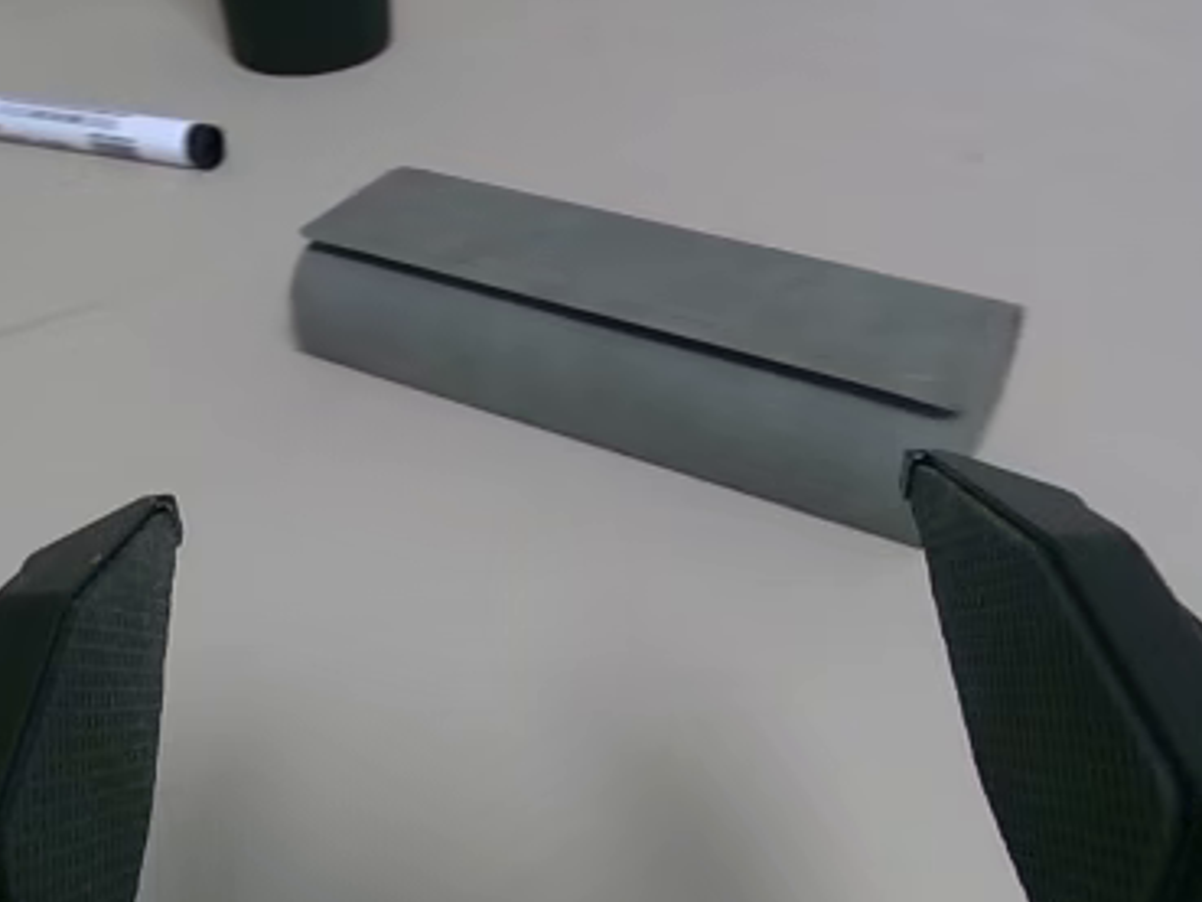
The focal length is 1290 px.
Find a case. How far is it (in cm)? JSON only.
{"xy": [662, 346], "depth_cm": 24.5}
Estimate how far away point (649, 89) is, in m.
0.42
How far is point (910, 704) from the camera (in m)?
0.22
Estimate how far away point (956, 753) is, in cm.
20.8
